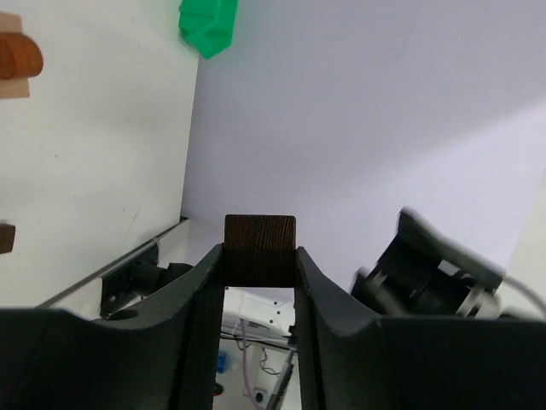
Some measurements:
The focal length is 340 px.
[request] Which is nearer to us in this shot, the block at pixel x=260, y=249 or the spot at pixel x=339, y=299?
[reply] The spot at pixel x=339, y=299
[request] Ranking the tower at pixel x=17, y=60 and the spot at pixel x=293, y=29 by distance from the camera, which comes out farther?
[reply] The spot at pixel x=293, y=29
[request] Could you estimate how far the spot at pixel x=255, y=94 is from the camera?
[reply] Approx. 822 mm
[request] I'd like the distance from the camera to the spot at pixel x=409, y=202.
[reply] Approx. 828 mm
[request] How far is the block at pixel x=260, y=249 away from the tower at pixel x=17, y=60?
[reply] Approx. 279 mm
